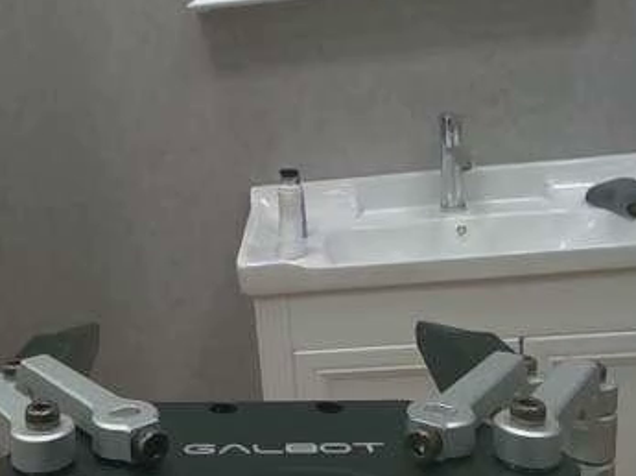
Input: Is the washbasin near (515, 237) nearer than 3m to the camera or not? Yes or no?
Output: yes
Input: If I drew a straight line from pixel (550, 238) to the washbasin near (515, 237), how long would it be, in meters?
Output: 0.060
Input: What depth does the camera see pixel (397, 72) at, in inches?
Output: 57.6
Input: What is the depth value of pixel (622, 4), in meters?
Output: 1.446
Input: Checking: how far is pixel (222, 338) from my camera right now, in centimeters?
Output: 160.9
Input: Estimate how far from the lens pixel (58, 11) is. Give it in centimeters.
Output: 140.1
